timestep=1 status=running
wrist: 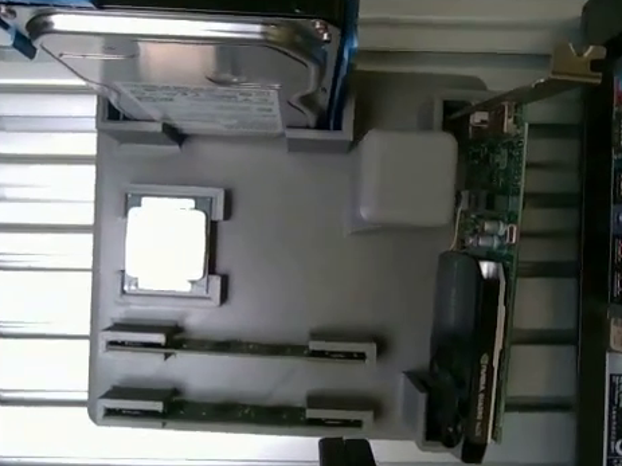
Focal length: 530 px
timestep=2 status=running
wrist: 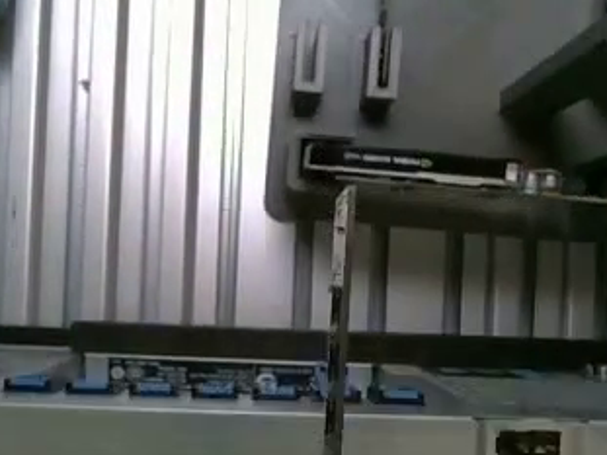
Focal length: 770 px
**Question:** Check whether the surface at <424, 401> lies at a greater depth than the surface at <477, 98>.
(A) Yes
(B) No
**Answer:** (B) No

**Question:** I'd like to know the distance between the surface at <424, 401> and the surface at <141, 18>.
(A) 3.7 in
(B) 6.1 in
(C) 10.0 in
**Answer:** (C) 10.0 in

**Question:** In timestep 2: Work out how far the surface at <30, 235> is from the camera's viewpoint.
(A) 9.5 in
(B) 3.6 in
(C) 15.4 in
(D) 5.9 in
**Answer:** (C) 15.4 in

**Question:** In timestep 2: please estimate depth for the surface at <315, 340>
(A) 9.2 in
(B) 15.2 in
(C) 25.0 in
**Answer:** (B) 15.2 in

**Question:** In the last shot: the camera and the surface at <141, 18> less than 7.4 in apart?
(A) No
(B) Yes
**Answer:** (A) No

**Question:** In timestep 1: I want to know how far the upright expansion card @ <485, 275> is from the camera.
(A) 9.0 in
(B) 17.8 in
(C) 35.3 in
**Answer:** (A) 9.0 in

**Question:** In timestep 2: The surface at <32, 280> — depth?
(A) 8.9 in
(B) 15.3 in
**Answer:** (B) 15.3 in

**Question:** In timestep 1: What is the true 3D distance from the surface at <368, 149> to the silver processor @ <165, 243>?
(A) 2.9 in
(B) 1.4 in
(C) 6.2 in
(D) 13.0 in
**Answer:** (C) 6.2 in

